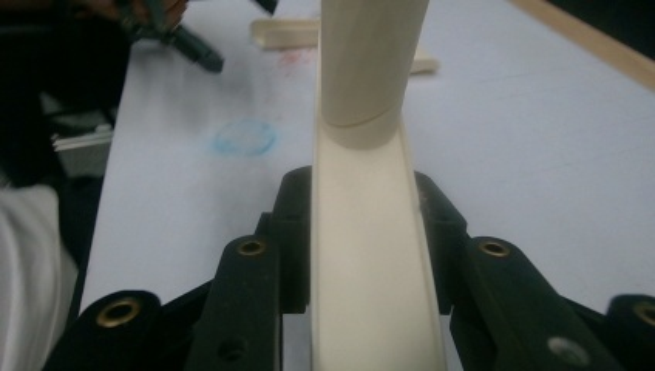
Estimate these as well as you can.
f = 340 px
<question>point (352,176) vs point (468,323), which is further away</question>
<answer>point (352,176)</answer>
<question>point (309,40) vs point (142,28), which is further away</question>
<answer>point (309,40)</answer>
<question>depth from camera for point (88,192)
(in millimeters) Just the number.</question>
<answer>312</answer>
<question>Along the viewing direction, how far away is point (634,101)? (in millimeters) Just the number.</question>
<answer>316</answer>
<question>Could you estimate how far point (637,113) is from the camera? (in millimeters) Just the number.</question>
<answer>304</answer>
